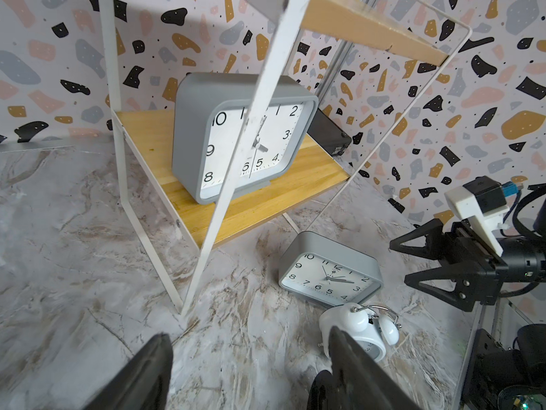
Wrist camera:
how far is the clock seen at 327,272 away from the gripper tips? roughly 291 millimetres
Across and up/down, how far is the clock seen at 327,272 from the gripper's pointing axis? 118 millimetres right / 151 millimetres down
